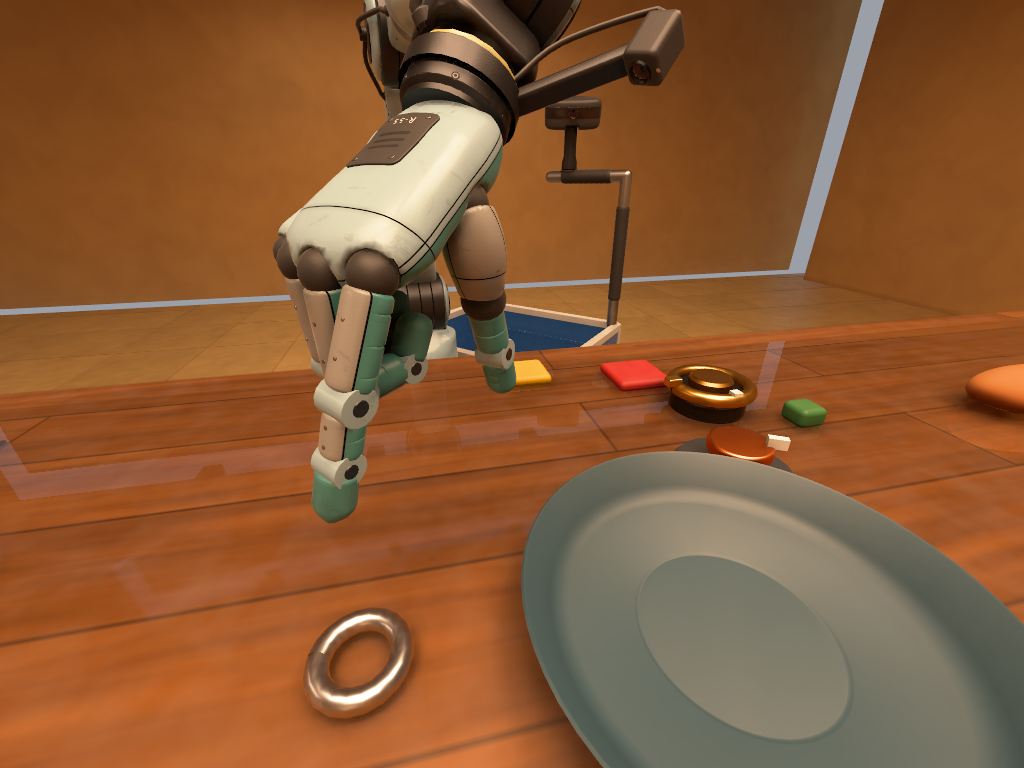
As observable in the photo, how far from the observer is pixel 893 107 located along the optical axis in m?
4.086

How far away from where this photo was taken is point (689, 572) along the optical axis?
0.349 m

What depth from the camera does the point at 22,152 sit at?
3.659m

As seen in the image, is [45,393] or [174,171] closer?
[45,393]

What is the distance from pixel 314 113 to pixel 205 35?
3.103 ft

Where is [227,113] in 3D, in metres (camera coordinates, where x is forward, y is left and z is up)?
(3.844, 2.608, 2.480)

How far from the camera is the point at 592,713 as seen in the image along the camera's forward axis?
240 millimetres

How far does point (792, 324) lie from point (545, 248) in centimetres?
267.9

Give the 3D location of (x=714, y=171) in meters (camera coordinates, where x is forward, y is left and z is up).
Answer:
(5.028, -2.428, 2.548)

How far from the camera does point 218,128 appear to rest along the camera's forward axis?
12.712 ft

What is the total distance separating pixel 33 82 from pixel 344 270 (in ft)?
18.714

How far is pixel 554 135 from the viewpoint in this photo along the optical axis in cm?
449.6

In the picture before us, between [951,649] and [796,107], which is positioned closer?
[951,649]

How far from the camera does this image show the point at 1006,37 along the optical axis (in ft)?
10.773

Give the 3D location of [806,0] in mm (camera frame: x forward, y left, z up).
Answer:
(4470, -3139, 4088)

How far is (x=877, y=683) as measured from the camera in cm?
26.8

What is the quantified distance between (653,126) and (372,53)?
5.101 meters

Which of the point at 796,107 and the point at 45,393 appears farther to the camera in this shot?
the point at 796,107

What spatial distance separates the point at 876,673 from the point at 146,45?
18.294 feet

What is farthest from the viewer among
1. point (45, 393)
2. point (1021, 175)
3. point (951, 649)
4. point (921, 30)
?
point (921, 30)

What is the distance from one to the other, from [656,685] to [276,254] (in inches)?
13.14

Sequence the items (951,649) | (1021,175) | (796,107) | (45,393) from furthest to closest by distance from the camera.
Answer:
(796,107) > (1021,175) > (45,393) > (951,649)

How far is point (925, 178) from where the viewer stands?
388.7cm
